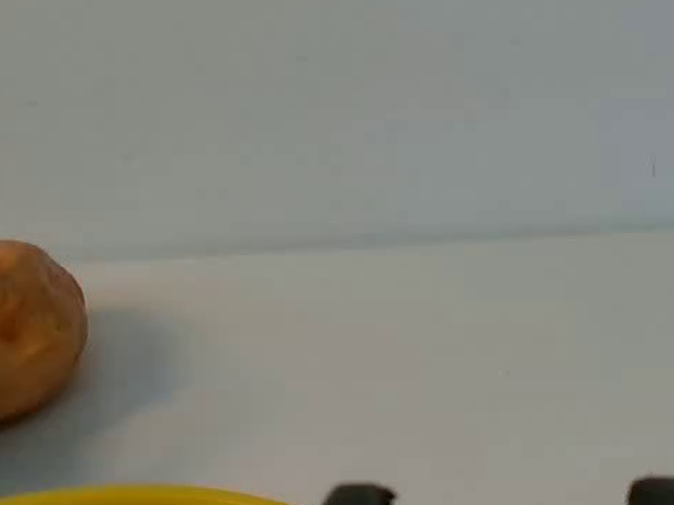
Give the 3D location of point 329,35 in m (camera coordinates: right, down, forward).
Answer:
(-0.003, -0.092, 0.539)

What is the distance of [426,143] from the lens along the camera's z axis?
0.56m

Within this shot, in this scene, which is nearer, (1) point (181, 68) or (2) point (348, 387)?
(2) point (348, 387)

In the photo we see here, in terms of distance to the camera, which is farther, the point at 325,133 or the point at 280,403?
the point at 325,133

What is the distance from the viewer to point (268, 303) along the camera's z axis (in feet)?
1.77

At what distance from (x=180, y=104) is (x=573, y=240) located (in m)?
0.18

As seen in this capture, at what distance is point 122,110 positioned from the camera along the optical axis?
0.56m

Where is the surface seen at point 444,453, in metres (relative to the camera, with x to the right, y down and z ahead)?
(0.037, 0.070, 0.439)

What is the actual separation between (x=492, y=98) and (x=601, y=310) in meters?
0.11

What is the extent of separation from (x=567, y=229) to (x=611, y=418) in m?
0.15

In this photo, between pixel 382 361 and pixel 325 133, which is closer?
pixel 382 361

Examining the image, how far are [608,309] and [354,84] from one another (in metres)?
0.15

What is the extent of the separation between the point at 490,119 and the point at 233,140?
0.371ft

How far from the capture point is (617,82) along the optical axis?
0.54 metres

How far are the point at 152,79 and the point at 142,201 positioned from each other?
0.06 m

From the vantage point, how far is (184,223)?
587 millimetres

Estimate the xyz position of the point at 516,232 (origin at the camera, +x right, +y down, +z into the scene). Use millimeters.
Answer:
(82, -9, 580)

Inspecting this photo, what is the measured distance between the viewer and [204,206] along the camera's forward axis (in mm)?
583

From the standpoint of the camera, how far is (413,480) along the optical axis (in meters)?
0.43

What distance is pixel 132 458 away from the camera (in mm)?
456

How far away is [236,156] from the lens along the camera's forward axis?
57.0cm
